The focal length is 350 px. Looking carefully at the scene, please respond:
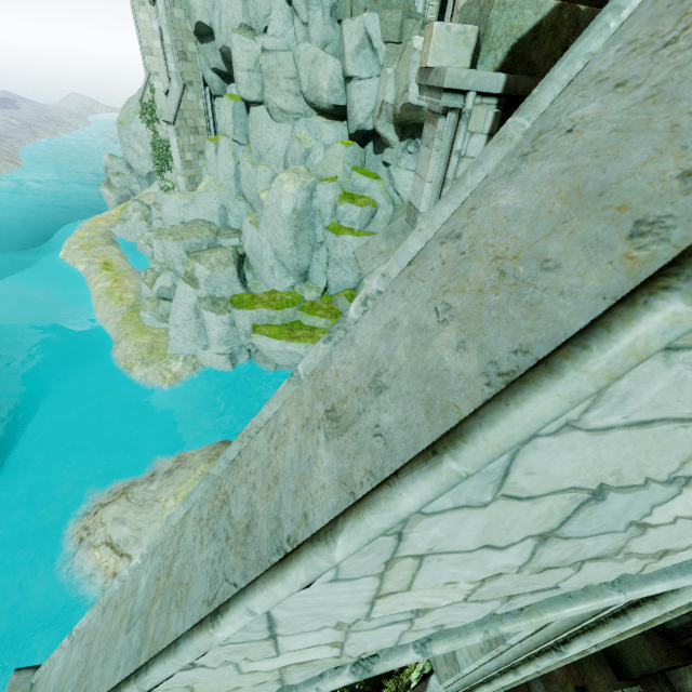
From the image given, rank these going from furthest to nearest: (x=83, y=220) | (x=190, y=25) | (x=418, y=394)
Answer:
(x=83, y=220)
(x=190, y=25)
(x=418, y=394)

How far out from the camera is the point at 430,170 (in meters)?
4.21

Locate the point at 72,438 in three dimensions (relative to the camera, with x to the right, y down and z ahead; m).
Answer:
(-10.93, 3.70, 13.85)

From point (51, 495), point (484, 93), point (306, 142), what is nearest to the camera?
point (484, 93)

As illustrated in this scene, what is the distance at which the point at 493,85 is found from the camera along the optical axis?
3.58 m

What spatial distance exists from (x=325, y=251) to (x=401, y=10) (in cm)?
945

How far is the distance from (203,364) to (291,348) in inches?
195

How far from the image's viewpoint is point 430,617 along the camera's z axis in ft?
4.84

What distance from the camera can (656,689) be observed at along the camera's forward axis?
5.35m

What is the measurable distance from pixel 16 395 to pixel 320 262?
1619 centimetres

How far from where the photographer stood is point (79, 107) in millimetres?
71938

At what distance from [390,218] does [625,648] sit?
14.9m

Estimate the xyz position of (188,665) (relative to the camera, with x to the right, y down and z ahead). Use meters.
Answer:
(-0.64, 1.30, 1.41)

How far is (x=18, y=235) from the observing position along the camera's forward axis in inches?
1265

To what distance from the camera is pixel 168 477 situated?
38.5 ft

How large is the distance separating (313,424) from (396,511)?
537mm

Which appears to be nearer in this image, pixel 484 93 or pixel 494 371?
pixel 494 371

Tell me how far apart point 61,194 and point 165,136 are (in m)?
22.5

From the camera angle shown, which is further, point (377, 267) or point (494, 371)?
point (377, 267)

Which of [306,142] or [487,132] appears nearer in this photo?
[487,132]

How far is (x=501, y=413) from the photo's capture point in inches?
25.7

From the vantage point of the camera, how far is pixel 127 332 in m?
18.1

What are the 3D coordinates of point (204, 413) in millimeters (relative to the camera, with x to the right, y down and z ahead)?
(-6401, 3065, 15695)
